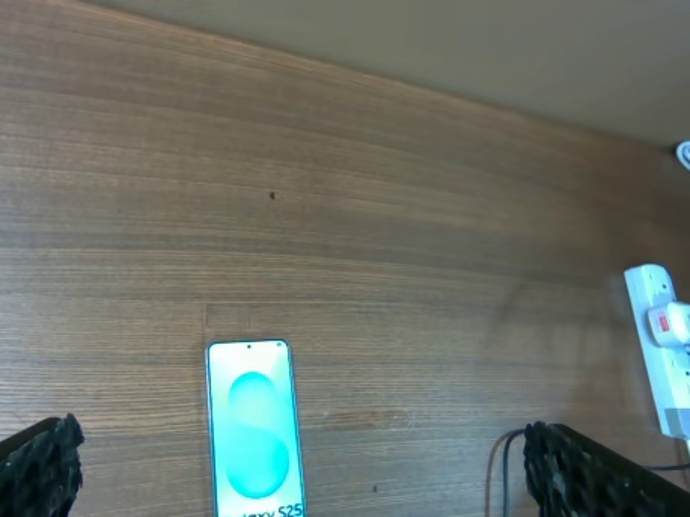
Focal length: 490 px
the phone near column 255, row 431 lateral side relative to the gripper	Left
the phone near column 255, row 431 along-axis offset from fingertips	215 mm
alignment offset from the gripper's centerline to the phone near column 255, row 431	Left by 43 mm; down by 206 mm
